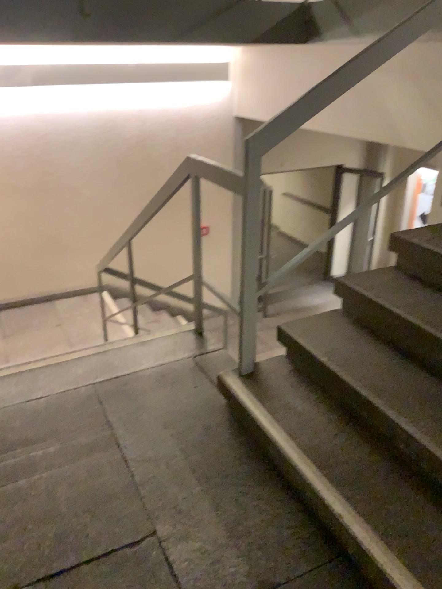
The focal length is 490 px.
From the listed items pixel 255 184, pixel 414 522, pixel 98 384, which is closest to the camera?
pixel 414 522

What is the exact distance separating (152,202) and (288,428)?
1.49 meters

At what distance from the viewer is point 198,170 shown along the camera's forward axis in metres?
2.12

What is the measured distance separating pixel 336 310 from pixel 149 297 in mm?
1382

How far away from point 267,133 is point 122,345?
138 cm

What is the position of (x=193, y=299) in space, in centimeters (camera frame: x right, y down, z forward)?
(-13, 5, 239)

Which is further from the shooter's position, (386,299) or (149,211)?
(149,211)

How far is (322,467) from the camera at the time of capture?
157cm

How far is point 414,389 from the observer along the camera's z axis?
1.67 metres

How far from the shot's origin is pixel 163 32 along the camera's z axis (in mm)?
4043

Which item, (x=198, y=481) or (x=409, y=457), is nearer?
(x=409, y=457)

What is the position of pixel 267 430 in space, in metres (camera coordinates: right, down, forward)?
(0.16, 0.50, 1.72)

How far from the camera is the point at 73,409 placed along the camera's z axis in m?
2.08

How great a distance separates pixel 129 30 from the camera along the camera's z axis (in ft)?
12.9

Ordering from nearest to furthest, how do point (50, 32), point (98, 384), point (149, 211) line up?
point (98, 384) < point (149, 211) < point (50, 32)

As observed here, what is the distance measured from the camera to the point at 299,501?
64.4 inches

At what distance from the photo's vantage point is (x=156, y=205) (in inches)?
104

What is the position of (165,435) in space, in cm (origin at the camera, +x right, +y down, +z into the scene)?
(-21, 58, 194)

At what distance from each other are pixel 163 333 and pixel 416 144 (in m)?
2.95

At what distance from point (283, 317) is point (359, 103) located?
3.22 meters

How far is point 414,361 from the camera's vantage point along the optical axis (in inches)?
70.9

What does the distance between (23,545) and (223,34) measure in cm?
402

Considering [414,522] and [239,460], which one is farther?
[239,460]
